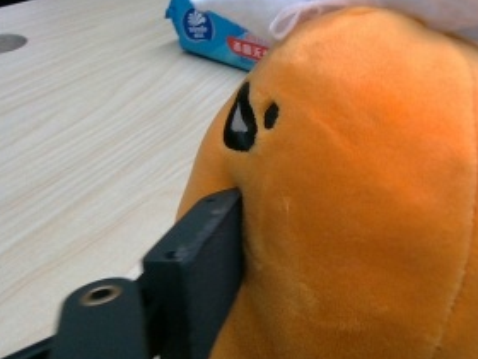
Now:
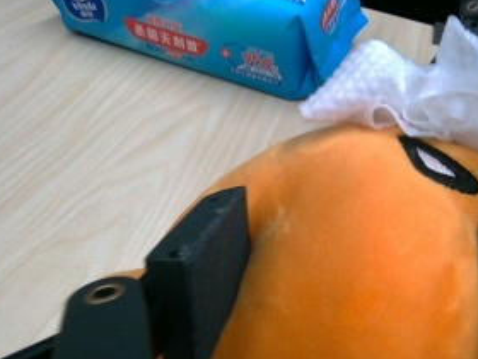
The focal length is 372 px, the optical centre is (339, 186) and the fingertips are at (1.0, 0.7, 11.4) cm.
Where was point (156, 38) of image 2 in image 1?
[249, 52]
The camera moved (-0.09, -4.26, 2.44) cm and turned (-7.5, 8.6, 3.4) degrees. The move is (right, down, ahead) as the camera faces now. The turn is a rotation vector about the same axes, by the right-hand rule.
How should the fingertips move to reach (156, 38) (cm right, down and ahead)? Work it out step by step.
In image 1: (249, 52)
Lens distortion: small
Without the rotation = (249, 52) rotated by (7.5, -8.6, -3.4) degrees = (169, -7)
Shift in y = -7 − 38 = -45 px
Pixels from centre = -7 − 186 = -193 px
Depth = (focal length × move down − pixels from centre × move ahead) / shift = (372 × (-4.26) − (-193) × 2.44) / (-45) = (-1584.72 − (-470.92)) / (-45) = -1113.8 / (-45) = 24.8 cm
Right of the camera ≈ -12.3 cm
Down from the camera ≈ -9.9 cm
From the fingertips = (right, down, depth) − fingertips = (-12.3, -9.9, 24.8) − (1.0, 0.7, 11.4) = (-13.3, -10.6, 13.4) cm
Would closing now pinch that exact spot? no
